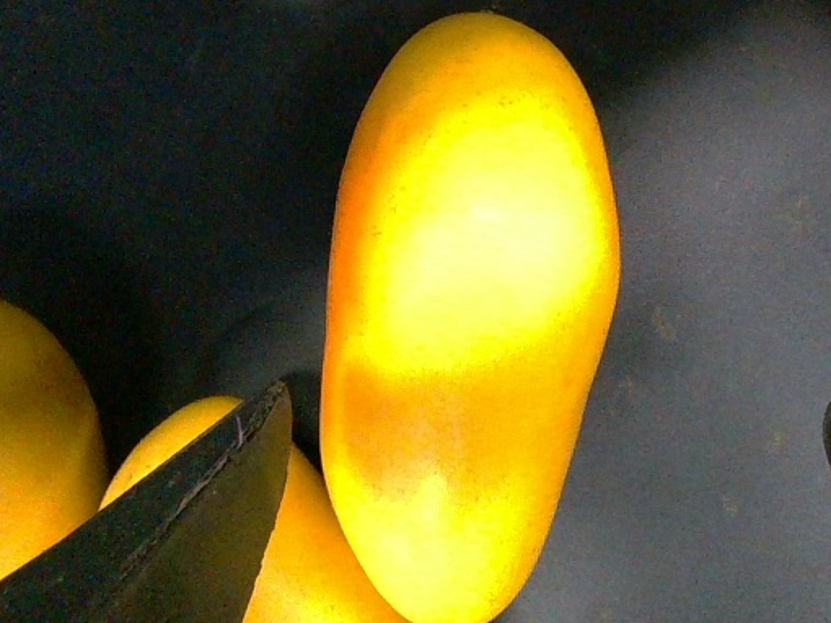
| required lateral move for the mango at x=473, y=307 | left |
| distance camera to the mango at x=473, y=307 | 11.2 centimeters |
